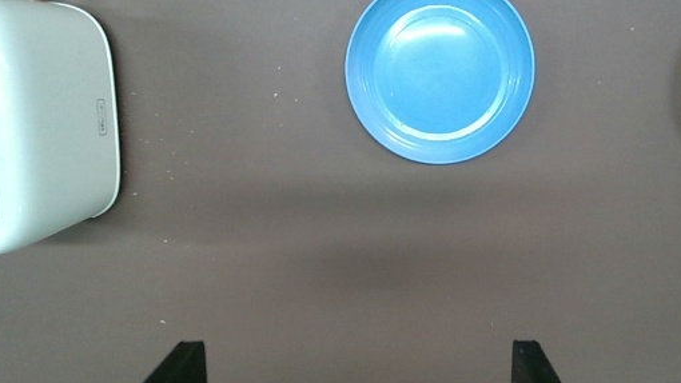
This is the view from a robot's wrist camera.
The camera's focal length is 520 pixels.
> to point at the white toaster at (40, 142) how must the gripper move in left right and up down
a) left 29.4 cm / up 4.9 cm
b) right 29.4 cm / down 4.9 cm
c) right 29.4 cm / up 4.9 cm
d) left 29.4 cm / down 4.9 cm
a)
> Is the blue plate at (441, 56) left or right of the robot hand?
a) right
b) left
a)
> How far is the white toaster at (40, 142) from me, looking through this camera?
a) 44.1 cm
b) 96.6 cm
a)
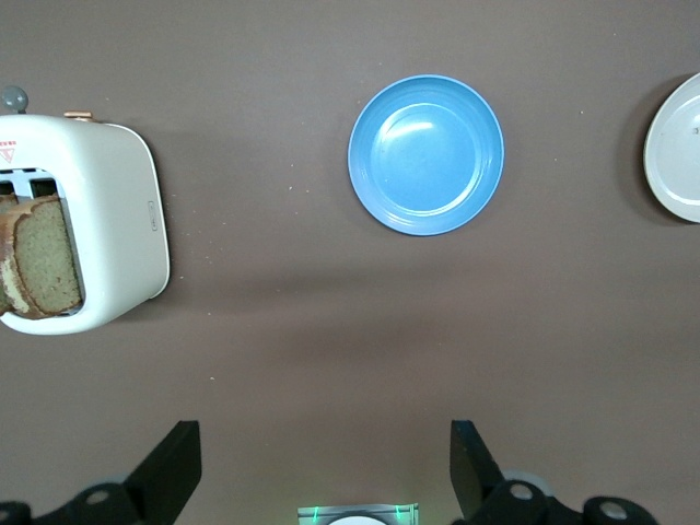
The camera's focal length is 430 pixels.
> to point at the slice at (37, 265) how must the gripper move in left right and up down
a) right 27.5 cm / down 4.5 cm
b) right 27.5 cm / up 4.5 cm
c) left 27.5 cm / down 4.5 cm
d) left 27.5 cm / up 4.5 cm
d)
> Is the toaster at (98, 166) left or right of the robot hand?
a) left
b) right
a)
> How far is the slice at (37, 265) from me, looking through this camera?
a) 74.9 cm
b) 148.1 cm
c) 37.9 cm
c)
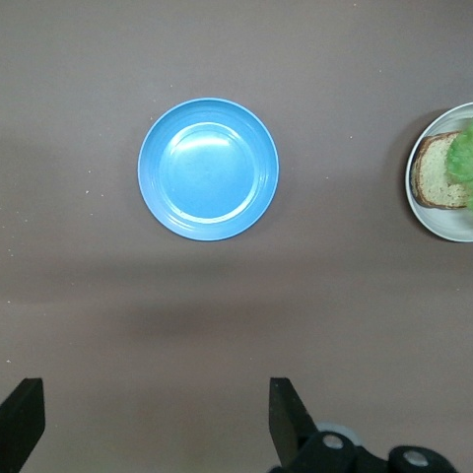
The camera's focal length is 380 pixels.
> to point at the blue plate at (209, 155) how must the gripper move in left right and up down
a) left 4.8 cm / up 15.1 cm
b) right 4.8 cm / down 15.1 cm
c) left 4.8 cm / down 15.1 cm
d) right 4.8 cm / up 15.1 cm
d)
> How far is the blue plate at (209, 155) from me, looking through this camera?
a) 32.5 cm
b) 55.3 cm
b)
